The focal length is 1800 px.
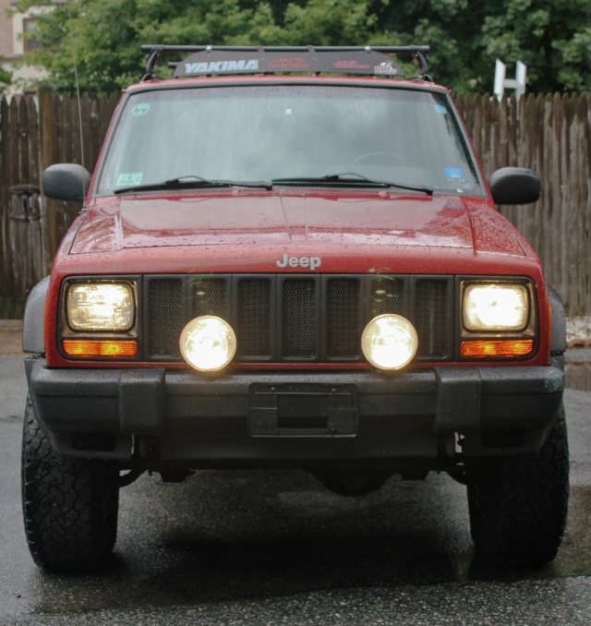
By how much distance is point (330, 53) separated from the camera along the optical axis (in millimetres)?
9875

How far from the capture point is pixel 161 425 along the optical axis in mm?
5782

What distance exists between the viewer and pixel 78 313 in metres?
6.07

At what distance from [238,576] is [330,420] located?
1.24 m

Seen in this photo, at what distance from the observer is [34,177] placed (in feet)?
65.6

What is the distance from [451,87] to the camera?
4267 centimetres

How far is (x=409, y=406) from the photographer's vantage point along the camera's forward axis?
5.89 m

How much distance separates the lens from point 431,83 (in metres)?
9.45

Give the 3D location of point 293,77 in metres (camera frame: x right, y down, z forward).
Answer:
(-0.01, -1.19, 9.09)

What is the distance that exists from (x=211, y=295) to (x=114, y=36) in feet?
119

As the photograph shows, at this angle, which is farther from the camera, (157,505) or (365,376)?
(157,505)

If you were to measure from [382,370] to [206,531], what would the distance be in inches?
89.6

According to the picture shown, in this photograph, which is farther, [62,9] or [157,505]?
[62,9]

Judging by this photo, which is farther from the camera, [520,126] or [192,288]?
[520,126]

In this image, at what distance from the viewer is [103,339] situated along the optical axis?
6046 millimetres

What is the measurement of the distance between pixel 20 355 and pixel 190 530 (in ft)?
29.0

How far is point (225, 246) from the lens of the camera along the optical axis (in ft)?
20.1

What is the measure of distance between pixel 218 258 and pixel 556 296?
1.61 m

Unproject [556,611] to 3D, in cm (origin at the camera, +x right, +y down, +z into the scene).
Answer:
(88, 101, 609)

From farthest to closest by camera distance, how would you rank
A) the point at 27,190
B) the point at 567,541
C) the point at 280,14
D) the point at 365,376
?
1. the point at 280,14
2. the point at 27,190
3. the point at 567,541
4. the point at 365,376

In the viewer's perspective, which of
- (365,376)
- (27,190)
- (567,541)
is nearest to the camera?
(365,376)

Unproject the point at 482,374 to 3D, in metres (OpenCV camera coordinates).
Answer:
(0.62, 0.20, 5.94)

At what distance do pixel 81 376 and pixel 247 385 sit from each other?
55 centimetres
